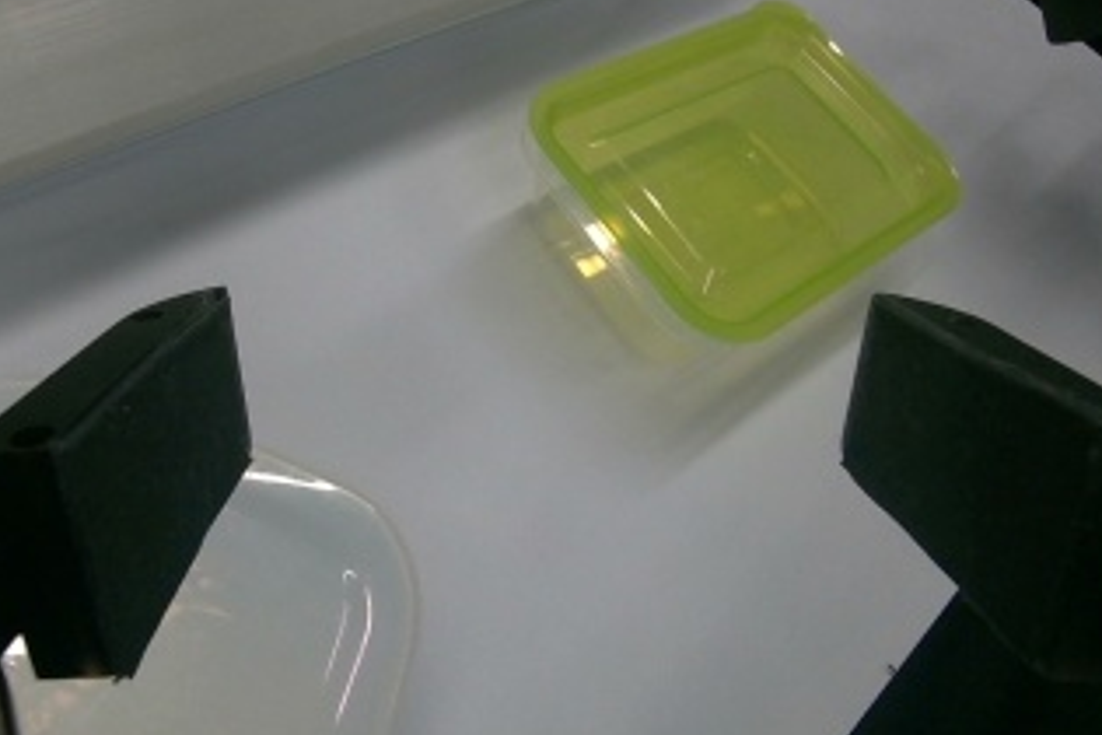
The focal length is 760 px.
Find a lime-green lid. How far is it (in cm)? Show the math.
Pixel: (757, 173)
Opposite edges: (661, 47), (845, 281)
Apparent span = sqrt((845 - 661)^2 + (281 - 47)^2) = 298 px
Physical span: about 10.9 cm
Distance from the camera = focal length * physical span / apparent span = 760 * 10.9 / 298 = 27.8 cm
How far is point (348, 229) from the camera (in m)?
0.271
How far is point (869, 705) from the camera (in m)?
0.236
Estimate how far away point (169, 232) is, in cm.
25.2
